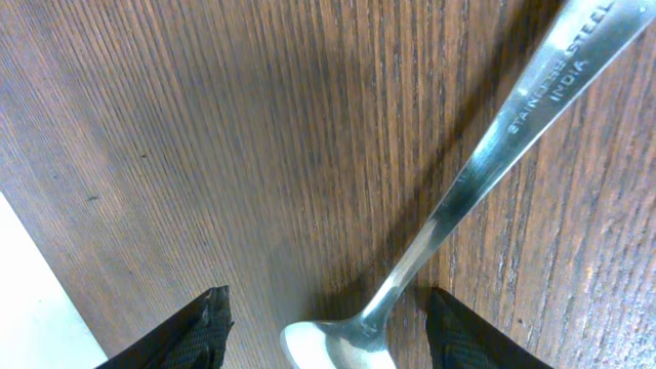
Lining up the fingers on the metal utensil at (598, 26) means moving them 4.5 centimeters to the right and 7.2 centimeters up.
